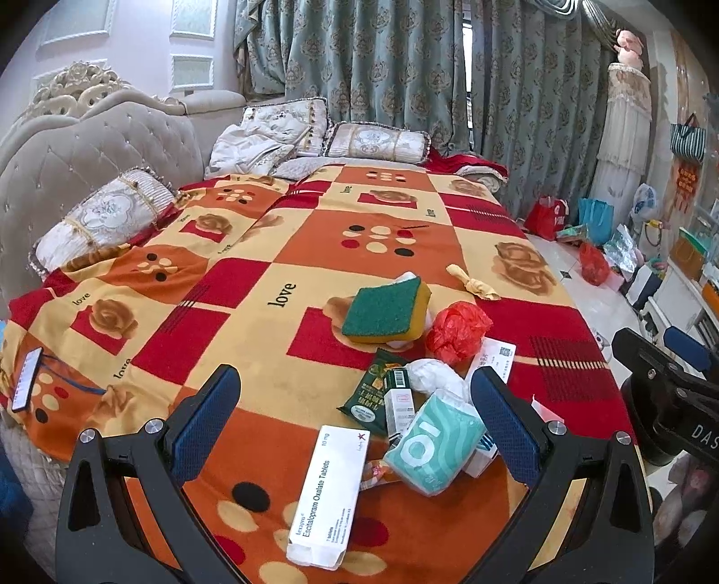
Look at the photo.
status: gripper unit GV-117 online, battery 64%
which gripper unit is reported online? The unit online is GV-117.
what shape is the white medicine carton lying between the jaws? a long rectangular box
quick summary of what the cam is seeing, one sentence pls A bedroom with a big bed under a patterned orange, red and cream cover, with assorted small items lying on it and black gripper jaws in the foreground.
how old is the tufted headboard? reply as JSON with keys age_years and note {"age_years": null, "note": "can't tell the headboard's age from a photo"}
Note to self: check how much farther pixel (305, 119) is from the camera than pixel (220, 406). 1.55 m.
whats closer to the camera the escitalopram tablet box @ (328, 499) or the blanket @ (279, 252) The escitalopram tablet box.
